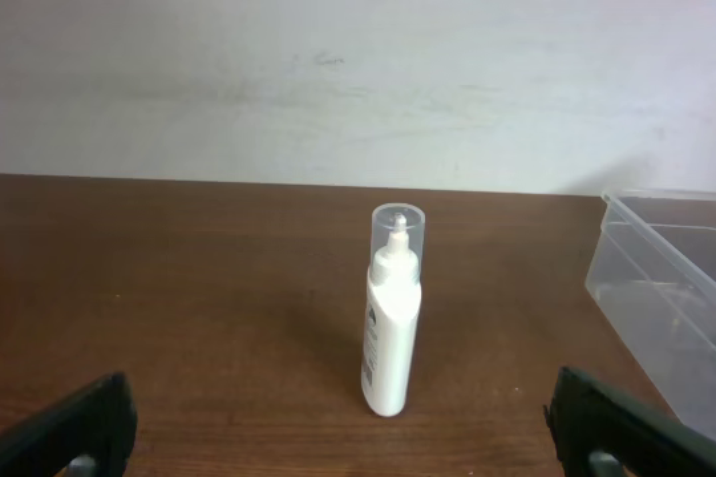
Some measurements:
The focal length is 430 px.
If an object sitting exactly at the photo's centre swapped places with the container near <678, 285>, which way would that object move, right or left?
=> Right.
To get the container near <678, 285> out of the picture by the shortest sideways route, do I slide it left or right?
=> Right.
